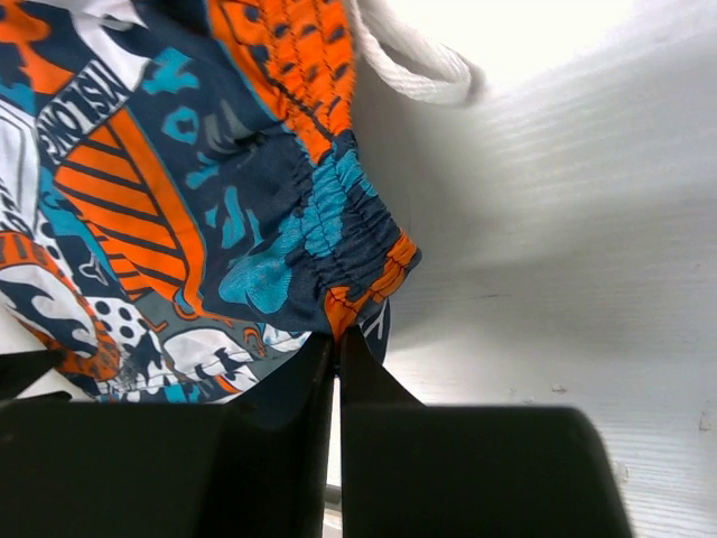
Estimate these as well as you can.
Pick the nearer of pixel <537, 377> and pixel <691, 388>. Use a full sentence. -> In the depth comparison of pixel <537, 377> and pixel <691, 388>, the closer one is pixel <691, 388>.
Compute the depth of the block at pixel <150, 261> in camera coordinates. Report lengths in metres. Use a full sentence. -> I can't spot any block.
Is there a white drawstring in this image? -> Yes
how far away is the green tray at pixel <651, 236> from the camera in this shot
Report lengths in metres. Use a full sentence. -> I can't tell, because I don't see any green tray.
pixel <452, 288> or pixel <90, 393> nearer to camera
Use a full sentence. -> Comparing pixel <452, 288> and pixel <90, 393>, the smaller distance from the camera belongs to pixel <452, 288>.
